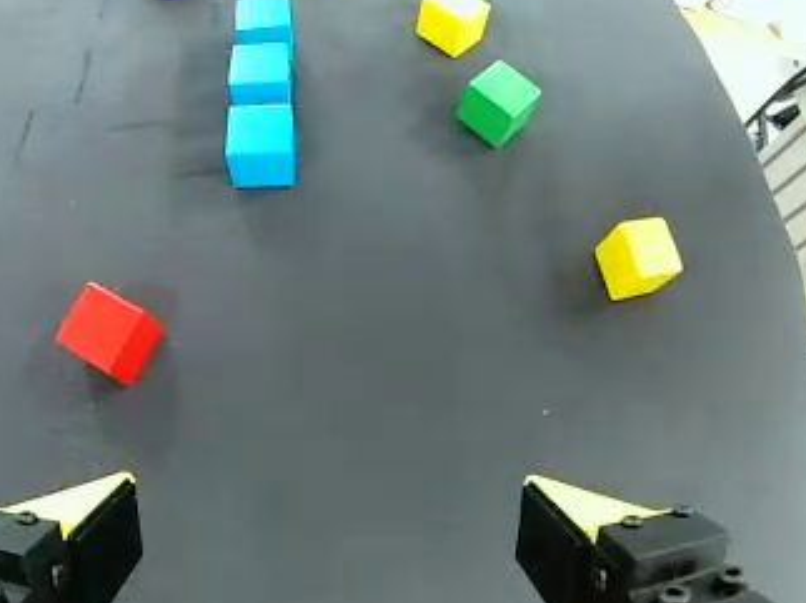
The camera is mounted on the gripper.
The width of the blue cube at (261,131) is 3.1 centimeters.
